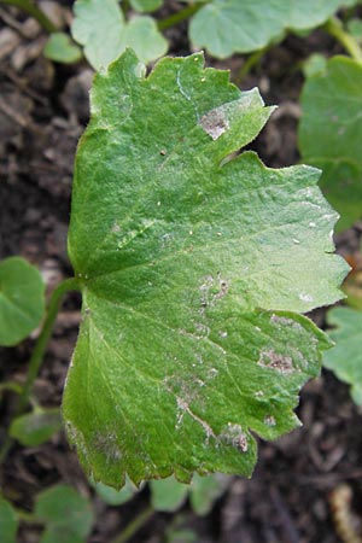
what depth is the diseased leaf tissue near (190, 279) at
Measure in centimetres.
Roughly 14.9 centimetres.
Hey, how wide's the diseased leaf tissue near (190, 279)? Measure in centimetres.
Roughly 3.8 centimetres.
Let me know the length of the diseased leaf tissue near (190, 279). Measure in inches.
Roughly 2.4 inches.
